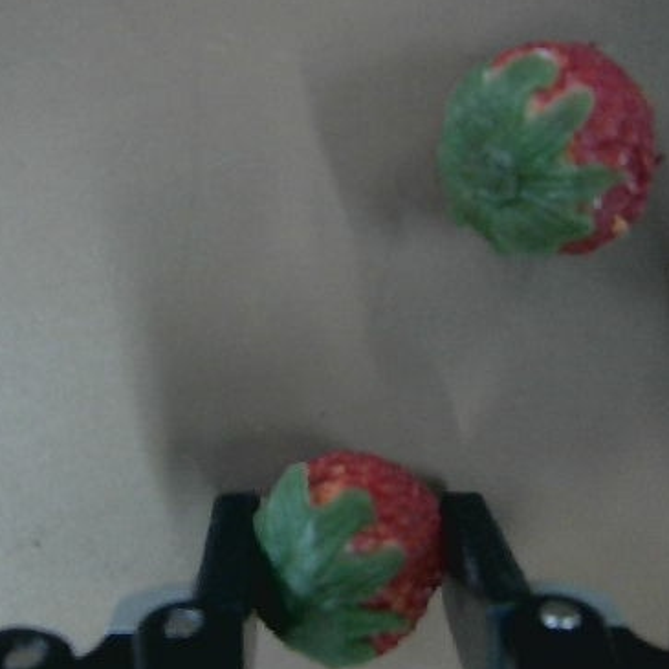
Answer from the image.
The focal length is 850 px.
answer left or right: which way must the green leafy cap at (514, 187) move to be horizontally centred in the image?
left
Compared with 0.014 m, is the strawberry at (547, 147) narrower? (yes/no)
no
